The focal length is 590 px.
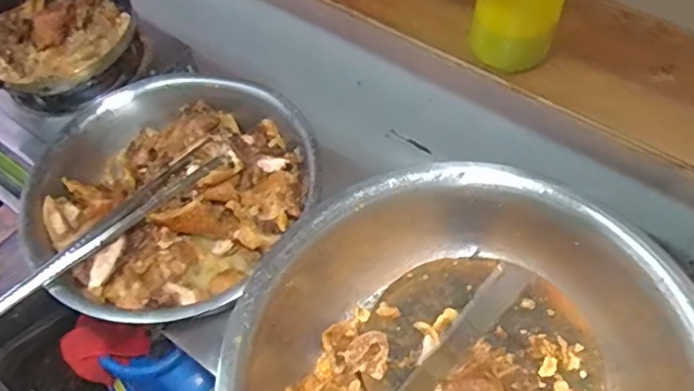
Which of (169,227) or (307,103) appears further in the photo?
(307,103)

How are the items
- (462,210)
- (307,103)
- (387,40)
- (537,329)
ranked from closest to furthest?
(537,329) → (462,210) → (387,40) → (307,103)

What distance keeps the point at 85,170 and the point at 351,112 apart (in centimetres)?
55.2

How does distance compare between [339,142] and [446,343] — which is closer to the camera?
[446,343]

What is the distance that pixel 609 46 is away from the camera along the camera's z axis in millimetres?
524

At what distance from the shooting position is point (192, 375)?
121.9cm

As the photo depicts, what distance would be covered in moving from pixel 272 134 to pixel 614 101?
1.897 feet

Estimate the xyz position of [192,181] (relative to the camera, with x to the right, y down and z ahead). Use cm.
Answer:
(-22.4, -2.1, 86.4)

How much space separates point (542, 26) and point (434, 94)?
710mm

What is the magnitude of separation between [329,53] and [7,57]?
2.021 feet

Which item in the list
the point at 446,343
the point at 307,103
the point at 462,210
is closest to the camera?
the point at 446,343

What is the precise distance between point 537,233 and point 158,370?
789 millimetres

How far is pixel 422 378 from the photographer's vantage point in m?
0.57

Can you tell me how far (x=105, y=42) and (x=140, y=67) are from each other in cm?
8.6

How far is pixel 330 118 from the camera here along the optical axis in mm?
1302

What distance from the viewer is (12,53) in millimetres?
1014

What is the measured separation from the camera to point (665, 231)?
886mm

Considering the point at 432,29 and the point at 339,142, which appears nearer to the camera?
the point at 432,29

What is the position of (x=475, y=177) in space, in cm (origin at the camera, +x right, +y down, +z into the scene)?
(17.3, -2.5, 79.2)

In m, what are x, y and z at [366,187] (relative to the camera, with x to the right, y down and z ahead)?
(0.026, -0.010, 0.791)

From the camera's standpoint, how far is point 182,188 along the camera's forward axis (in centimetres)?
86.2

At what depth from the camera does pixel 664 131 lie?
0.47 metres

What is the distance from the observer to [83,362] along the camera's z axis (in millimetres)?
1173
